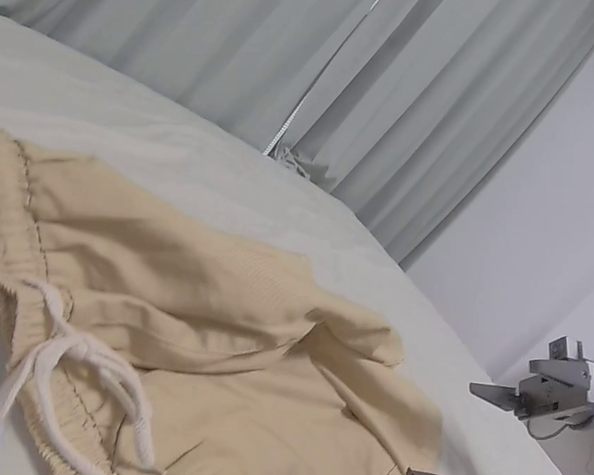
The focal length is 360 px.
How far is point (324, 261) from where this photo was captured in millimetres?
692

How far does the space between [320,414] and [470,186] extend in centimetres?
215.9

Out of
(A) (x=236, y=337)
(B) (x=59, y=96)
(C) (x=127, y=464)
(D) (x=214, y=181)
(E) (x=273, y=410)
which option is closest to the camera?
(C) (x=127, y=464)

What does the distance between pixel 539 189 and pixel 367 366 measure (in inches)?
88.92

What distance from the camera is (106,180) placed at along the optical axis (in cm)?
17.9

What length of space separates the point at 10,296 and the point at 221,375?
15.0 cm

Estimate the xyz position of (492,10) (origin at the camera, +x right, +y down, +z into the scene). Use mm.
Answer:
(894, -1019, 1455)

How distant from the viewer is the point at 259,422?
237 millimetres

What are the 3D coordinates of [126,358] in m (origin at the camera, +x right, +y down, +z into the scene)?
(-0.094, 0.066, 0.179)

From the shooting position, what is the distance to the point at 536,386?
400 mm

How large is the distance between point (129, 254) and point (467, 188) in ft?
7.442

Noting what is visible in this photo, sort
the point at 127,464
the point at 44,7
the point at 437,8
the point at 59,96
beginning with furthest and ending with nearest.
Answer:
the point at 437,8
the point at 44,7
the point at 59,96
the point at 127,464

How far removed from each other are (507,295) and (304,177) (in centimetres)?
147.3

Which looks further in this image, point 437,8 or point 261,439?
point 437,8

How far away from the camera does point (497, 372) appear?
6.845 ft

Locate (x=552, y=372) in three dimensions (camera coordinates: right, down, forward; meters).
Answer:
(0.316, 0.147, 0.383)

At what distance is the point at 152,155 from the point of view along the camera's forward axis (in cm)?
52.2

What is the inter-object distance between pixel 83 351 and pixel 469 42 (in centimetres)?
188.2

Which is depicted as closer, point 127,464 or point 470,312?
point 127,464

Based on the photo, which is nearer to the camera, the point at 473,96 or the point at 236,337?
the point at 236,337

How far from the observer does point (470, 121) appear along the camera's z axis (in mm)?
1808

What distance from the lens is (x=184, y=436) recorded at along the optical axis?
0.589 ft

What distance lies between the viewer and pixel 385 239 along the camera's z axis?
2.085 meters
